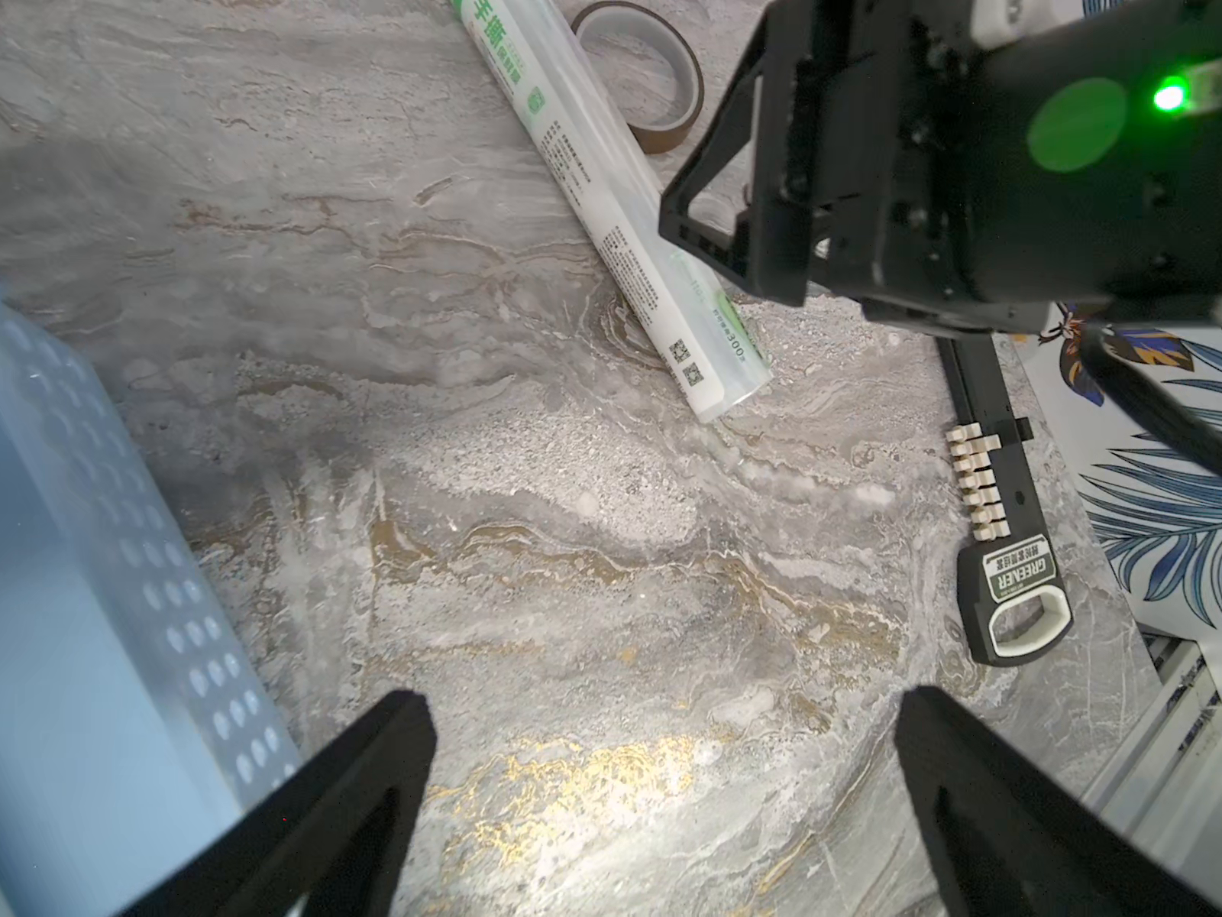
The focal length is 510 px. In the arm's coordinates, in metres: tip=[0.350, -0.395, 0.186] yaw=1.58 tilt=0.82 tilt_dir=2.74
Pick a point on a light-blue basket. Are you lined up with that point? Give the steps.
Light-blue basket: at (114, 730)
Going straight down, the gripper lands at: (527, 633)
Offset right in the image ≈ -0.144 m
Offset up in the image ≈ -0.027 m
Image right, in the arm's axes = (cos(yaw), sin(yaw)) = (cos(1.58), sin(1.58)) = (-0.009, 1.000)
Image up, in the arm's axes = (-sin(yaw), cos(yaw)) = (-1.000, -0.009)
Move = offset right × image right + offset up × image up = -0.144 × (-0.009, 1.000) + (-0.027) × (-1.000, -0.009) = (0.028, -0.144) m
Goal = tip + move = (0.350, -0.395) + (0.028, -0.144) = (0.378, -0.539) m
Length of the move = √(0.028² + (-0.144)²) = 0.147 m
Lined up (within 0.02 m)? 0.147 ≥ 0.02, so no
